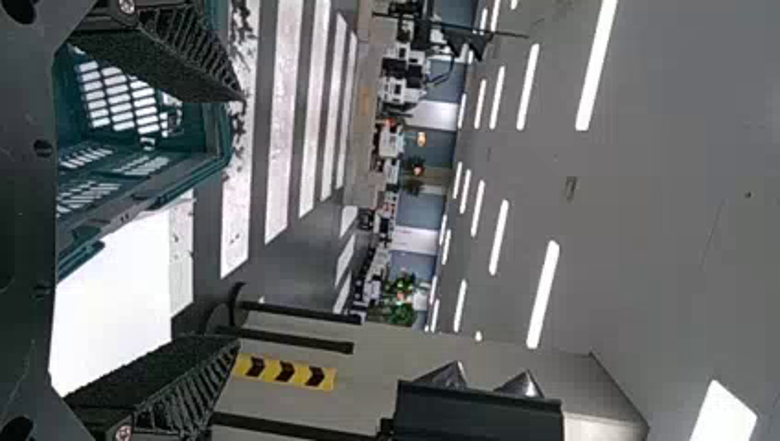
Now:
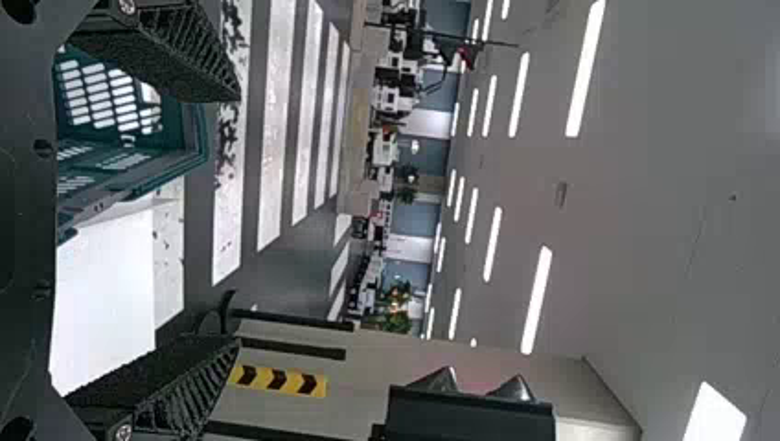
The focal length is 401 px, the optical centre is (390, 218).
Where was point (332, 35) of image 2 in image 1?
[339, 25]
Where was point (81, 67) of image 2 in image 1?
[101, 68]
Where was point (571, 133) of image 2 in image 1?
[581, 126]
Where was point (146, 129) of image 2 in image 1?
[166, 131]
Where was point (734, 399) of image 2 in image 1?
[746, 399]
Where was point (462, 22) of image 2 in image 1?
[470, 12]
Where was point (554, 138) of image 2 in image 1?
[564, 131]
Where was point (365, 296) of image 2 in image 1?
[370, 288]
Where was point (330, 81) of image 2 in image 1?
[337, 72]
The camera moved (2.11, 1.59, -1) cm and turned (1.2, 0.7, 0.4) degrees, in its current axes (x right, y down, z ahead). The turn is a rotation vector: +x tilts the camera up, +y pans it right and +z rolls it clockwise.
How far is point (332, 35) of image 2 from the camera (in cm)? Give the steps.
Same point in image 1: (339, 25)
Lens distortion: small
With the camera's turn undone = (339, 25) rotated by (-1.2, -0.7, -0.4) degrees = (333, 35)
Parallax in x = 333 - 332 = 1 px, too small to triangulate
Depth ~ 472.4 cm
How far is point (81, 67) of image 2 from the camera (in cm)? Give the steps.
Same point in image 1: (101, 68)
Lens distortion: small
With the camera's turn undone = (101, 68) rotated by (-1.2, -0.7, -0.4) degrees = (95, 78)
Parallax in x = 95 - 81 = 14 px
Pixels from centre = 95 - 390 = -295 px
Depth = (focal length * move right - pixels from centre * move ahead) / parallax = (401 * 2.11 - (-295) * (-1)) / 14 = (846.11 - 295) / 14 = 551.11 / 14 = 39.4 cm
